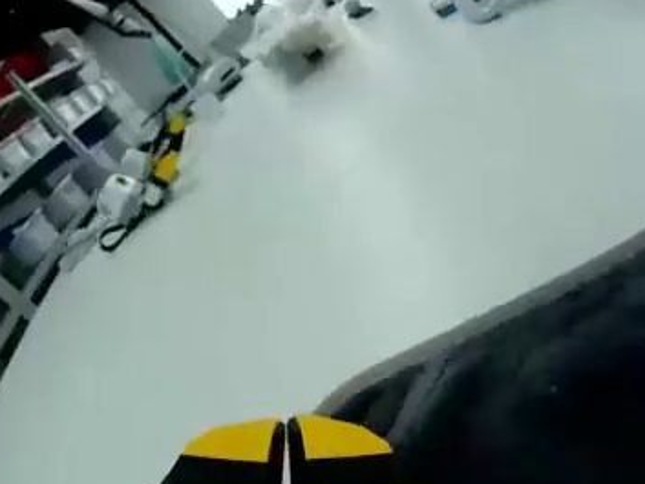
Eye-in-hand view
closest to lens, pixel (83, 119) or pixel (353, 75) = pixel (353, 75)
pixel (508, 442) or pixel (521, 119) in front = pixel (508, 442)
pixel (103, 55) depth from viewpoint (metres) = 4.12
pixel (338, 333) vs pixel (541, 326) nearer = pixel (541, 326)
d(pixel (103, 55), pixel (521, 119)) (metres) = 5.50
